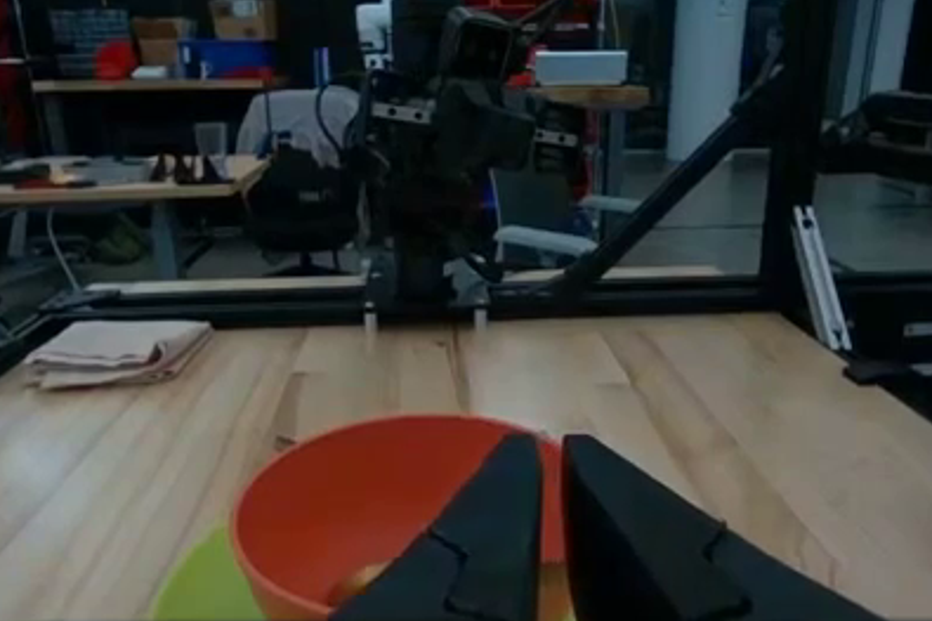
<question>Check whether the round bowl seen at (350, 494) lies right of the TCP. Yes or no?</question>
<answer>no</answer>
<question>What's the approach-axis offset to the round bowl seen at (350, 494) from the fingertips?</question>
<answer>roughly 0.235 m</answer>
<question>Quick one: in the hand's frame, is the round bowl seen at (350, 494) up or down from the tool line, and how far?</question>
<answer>down 0.143 m</answer>
